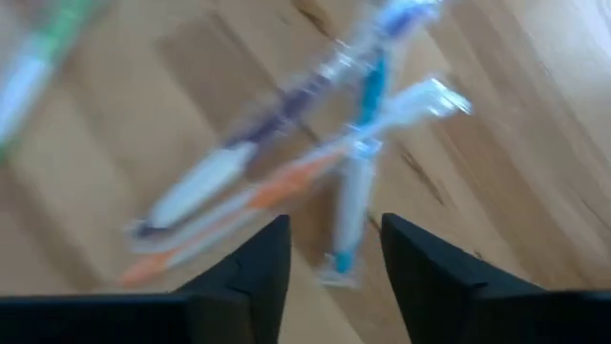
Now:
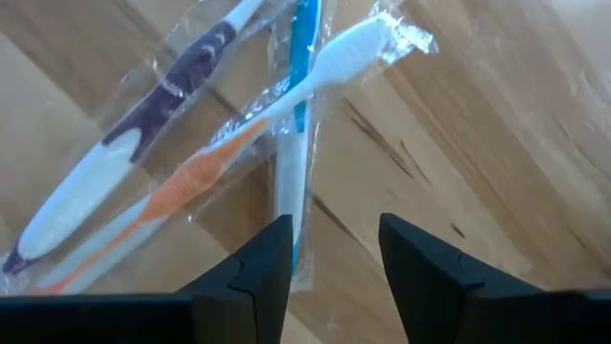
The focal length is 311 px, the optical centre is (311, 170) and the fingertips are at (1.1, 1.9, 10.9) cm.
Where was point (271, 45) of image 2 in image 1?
[351, 95]
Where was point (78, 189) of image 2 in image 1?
[202, 179]
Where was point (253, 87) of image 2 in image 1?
[333, 122]
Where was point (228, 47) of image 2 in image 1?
[322, 92]
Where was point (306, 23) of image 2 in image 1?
[377, 81]
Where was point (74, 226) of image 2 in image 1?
[192, 207]
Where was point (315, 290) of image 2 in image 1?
[361, 290]
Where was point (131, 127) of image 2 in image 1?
[246, 139]
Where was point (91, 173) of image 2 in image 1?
[216, 168]
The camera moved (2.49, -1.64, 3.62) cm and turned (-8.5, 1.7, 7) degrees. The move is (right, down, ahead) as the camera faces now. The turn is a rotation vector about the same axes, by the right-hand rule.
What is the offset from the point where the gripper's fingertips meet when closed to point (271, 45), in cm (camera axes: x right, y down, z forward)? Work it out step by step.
Match in image 1: (351, 95)
Lens distortion: small
Without the rotation = (351, 95) rotated by (8.5, -1.7, -7) degrees = (331, 40)
Disparity in x = 331 - 271 = 60 px
Pixels from centre = 331 - 311 = 20 px
Depth = (focal length · move right - pixels from centre · move ahead) / disparity = (311 · 2.49 - 20 · 3.62) / 60 = (774.39 - 72.4) / 60 = 701.99 / 60 = 11.7 cm
Right of the camera = (x - centre x) · depth / focal length = (271 - 311) · 11.7 / 311 = -1.5 cm
Down from the camera = (y - centre y) · depth / focal length = (45 - 170) · 11.7 / 311 = -4.7 cm
From the fingertips = (right, down, depth) - fingertips = (-1.5, -4.7, 11.7) - (1.1, 1.9, 10.9) = (-2.6, -6.6, 0.8) cm
If I closed now, would that point be between the fingertips? no
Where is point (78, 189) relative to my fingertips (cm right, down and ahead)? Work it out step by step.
Match in image 1: (202, 179)
Lens distortion: small
Without the rotation = (202, 179) rotated by (8.5, -1.7, -7) degrees = (190, 147)
Disparity in x = 190 - 78 = 112 px
Pixels from centre = 190 - 311 = -121 px
Depth = (focal length · move right - pixels from centre · move ahead) / disparity = (311 · 2.49 - (-121) · 3.62) / 112 = (774.39 - (-438.02)) / 112 = 1212.41 / 112 = 10.8 cm
Right of the camera = (x - centre x) · depth / focal length = (78 - 311) · 10.8 / 311 = -8.1 cm
Down from the camera = (y - centre y) · depth / focal length = (189 - 170) · 10.8 / 311 = 0.7 cm
From the fingertips = (right, down, depth) - fingertips = (-8.1, 0.7, 10.8) - (1.1, 1.9, 10.9) = (-9.2, -1.2, -0.1) cm
If I closed now, would that point be between the fingertips? no
